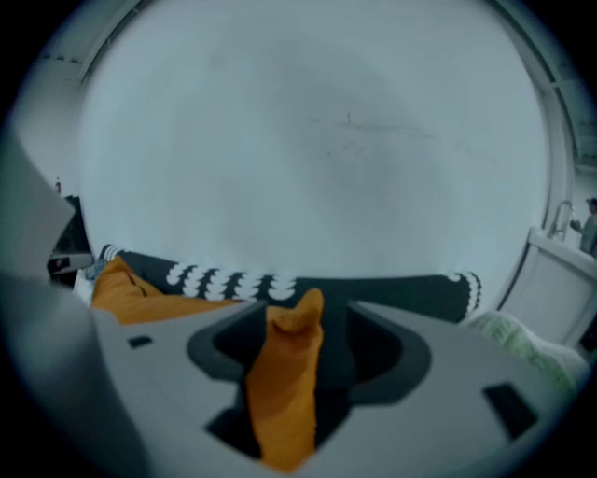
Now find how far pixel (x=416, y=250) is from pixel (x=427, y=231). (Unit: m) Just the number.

0.045

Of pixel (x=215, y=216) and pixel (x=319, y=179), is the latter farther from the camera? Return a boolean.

False

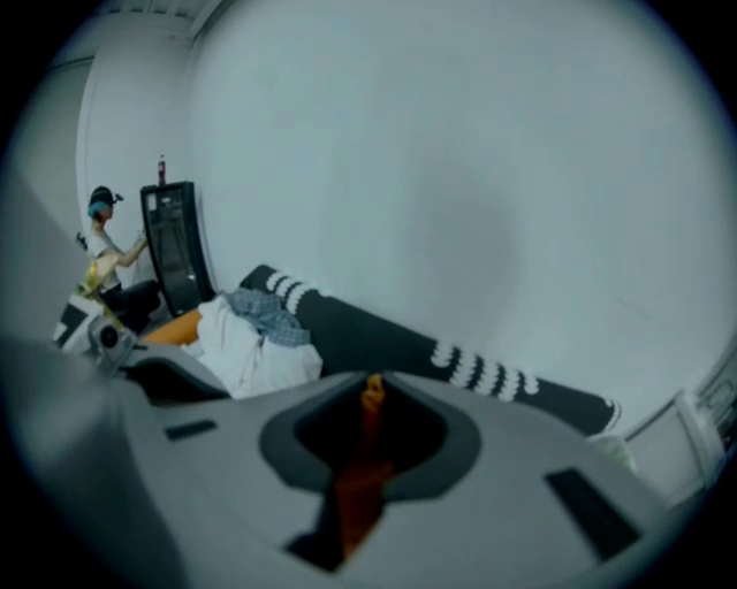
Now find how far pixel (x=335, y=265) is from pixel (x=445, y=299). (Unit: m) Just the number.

0.317

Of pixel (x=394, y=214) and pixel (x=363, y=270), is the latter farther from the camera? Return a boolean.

True

